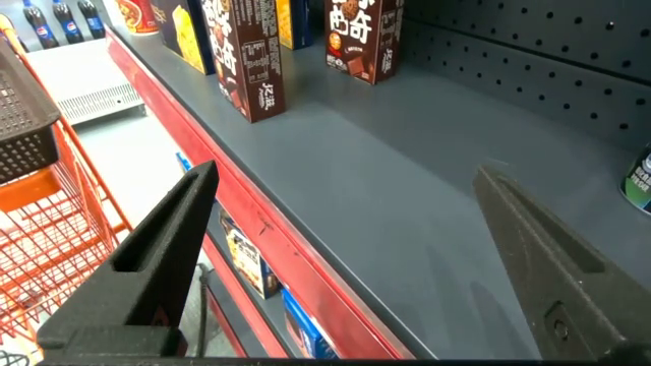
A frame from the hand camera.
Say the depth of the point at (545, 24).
337 mm

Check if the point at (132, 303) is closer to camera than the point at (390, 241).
yep

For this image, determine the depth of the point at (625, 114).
311 mm

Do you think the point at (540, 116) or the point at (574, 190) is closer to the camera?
the point at (574, 190)

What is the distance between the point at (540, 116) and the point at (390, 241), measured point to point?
241 mm

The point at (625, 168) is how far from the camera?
309 mm

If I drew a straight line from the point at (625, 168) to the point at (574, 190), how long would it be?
64 mm

